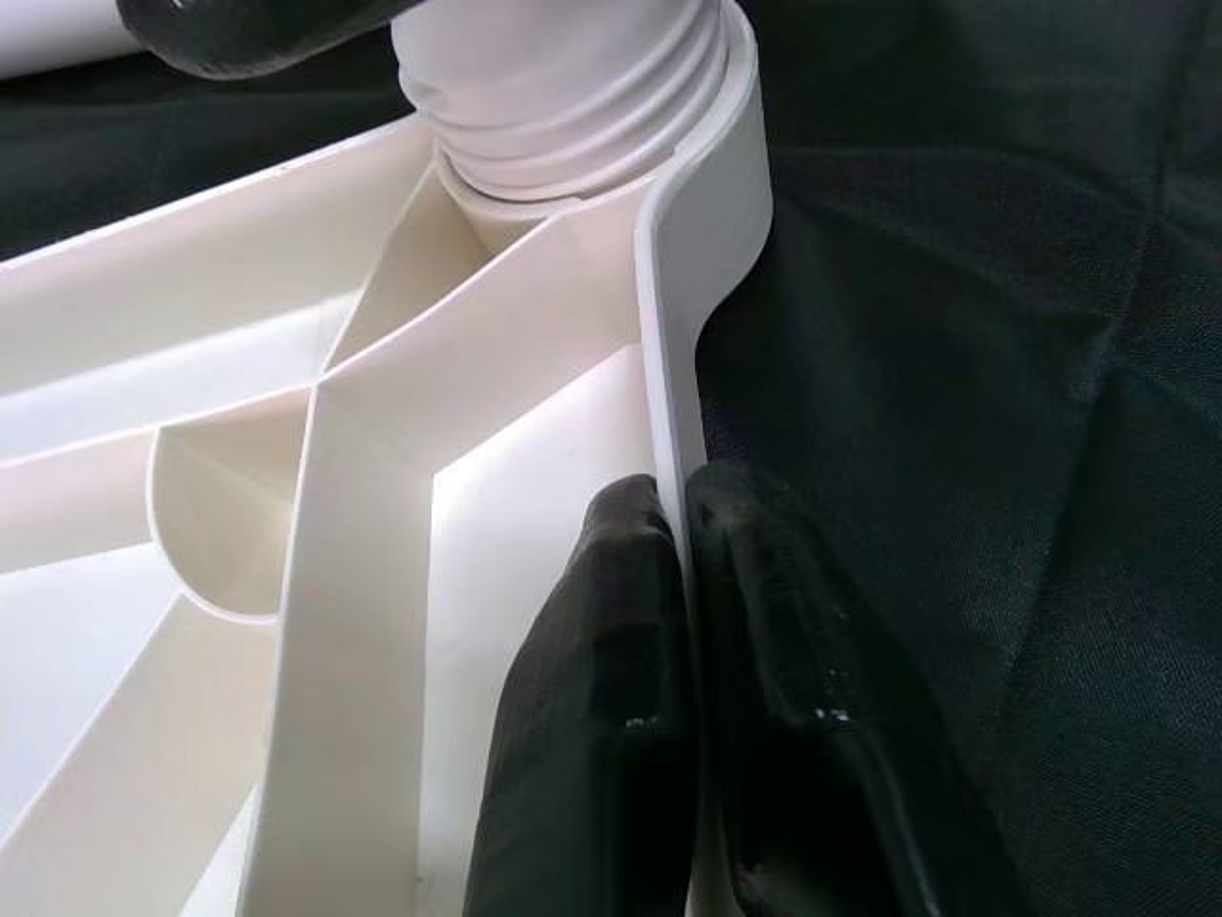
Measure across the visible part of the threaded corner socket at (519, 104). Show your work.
Real size ≈ 4.3 cm
Endpoints: (413, 104), (688, 104)
Size in pixels = 688 - 413 = 275 px
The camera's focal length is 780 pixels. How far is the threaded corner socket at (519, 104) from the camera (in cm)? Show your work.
Distance = focal length · real size / size in pixels = 780 · 4.3 / 275 = 12.2 cm
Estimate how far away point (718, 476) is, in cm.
8.5
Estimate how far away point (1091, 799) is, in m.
0.098
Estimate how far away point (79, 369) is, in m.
0.226
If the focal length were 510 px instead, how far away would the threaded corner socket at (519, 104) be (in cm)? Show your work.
Distance = focal length · real size / size in pixels = 510 · 4.3 / 275 = 8.0 cm
